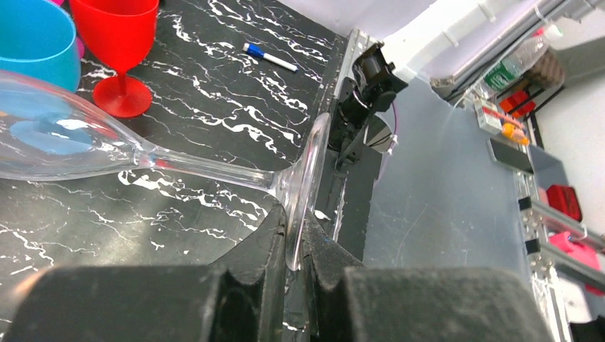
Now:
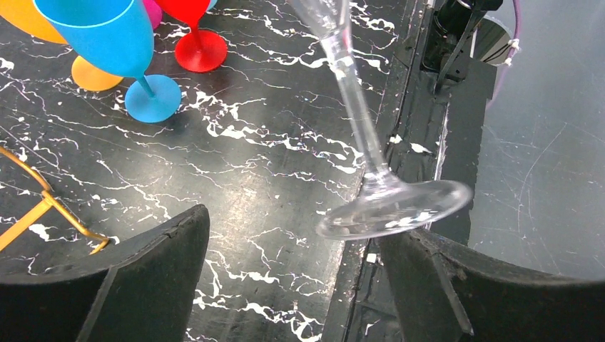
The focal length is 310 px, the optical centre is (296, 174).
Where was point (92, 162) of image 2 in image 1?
out of view
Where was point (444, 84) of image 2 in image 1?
[344, 162]
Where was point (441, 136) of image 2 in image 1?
[339, 206]
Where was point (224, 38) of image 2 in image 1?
[150, 88]
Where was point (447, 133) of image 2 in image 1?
[344, 204]
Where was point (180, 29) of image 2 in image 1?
[102, 71]
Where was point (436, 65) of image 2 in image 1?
[338, 146]
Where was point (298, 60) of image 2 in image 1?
[221, 122]
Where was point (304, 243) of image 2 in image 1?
hidden
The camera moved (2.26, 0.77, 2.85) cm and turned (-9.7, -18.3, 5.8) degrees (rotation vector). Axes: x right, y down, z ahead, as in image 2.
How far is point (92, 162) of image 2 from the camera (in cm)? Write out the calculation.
Match in image 1: out of view, so can't triangulate
Estimated depth: about 38.3 cm
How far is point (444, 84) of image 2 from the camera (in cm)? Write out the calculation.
Match in image 1: (344, 162)
Lens distortion: small
Corrected for the turn = (344, 162) rotated by (9.7, 18.3, -5.8) degrees = (453, 93)
Disparity in x = 453 - 444 = 9 px, too small to triangulate
Estimated depth: about 45.7 cm
